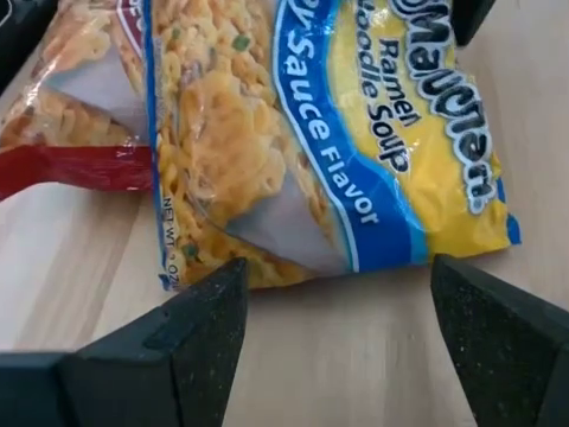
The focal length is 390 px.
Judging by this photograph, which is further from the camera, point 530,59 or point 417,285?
point 530,59

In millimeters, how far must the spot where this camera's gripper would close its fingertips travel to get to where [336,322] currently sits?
16

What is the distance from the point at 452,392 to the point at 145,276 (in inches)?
3.87

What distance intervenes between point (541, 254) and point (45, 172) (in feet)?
0.56

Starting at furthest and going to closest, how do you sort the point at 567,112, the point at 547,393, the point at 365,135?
the point at 567,112, the point at 365,135, the point at 547,393

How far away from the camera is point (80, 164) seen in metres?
0.13

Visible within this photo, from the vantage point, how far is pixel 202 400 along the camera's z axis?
0.07 meters

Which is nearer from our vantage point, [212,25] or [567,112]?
[212,25]

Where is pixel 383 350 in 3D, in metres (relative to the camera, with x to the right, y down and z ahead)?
(0.029, 0.039, 0.110)

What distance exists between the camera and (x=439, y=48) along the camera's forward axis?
0.397 feet

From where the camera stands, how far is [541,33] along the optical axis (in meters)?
0.19

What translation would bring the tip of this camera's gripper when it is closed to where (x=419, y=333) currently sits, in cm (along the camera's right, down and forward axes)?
(2.4, 1.7, 0.3)

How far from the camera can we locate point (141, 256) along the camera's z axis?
0.433ft

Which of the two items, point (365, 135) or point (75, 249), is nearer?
point (365, 135)

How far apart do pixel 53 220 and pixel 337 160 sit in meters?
0.10

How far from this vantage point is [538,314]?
2.69 inches

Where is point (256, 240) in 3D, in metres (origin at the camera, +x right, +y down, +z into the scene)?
(-0.008, 0.007, 0.108)

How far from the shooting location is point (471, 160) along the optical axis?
108 millimetres

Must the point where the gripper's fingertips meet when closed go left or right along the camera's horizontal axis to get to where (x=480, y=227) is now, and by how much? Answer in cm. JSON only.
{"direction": "right", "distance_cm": 4.0}

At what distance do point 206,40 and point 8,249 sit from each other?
0.321ft

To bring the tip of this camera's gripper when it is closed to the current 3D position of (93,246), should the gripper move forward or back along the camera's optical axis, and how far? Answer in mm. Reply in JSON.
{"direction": "forward", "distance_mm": 26}

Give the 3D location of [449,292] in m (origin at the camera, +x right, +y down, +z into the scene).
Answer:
(0.041, 0.020, 0.094)

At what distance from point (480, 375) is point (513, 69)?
15.3 cm

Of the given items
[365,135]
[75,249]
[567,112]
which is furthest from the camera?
[567,112]

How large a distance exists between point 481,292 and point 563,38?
0.576ft

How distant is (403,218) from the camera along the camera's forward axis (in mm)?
104

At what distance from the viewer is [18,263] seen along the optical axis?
133 mm
